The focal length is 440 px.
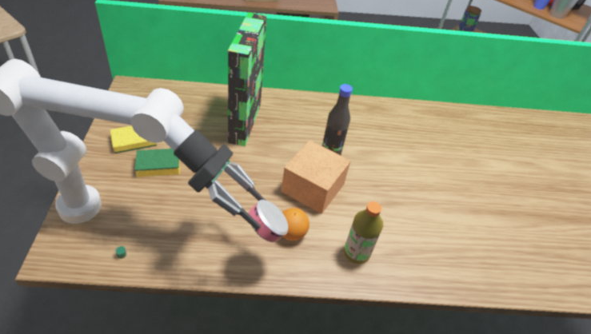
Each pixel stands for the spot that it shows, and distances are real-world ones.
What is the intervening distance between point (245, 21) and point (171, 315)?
1.21 meters

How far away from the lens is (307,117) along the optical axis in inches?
53.09

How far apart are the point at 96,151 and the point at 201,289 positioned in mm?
511

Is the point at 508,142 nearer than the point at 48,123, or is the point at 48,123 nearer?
the point at 48,123

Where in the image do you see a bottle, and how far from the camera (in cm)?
(364,233), 92.7 cm

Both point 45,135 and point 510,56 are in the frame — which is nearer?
point 45,135

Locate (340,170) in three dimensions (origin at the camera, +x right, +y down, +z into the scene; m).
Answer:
(0.110, 0.009, 1.078)

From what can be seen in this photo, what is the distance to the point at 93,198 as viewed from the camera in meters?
1.01

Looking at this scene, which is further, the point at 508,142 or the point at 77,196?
the point at 508,142

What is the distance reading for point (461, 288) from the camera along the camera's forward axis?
998 millimetres

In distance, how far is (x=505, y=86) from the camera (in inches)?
56.56

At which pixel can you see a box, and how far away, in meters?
(245,77), 1.061 meters

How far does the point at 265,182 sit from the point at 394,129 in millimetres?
467

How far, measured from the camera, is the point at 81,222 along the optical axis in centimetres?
99.5

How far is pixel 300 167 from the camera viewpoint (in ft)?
3.51

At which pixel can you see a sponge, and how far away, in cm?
(157, 162), 111.3 cm

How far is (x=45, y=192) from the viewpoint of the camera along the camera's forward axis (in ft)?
6.79

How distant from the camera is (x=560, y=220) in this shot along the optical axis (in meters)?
1.17

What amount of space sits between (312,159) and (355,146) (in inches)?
9.20

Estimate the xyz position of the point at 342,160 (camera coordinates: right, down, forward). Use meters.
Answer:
(0.119, -0.017, 1.104)
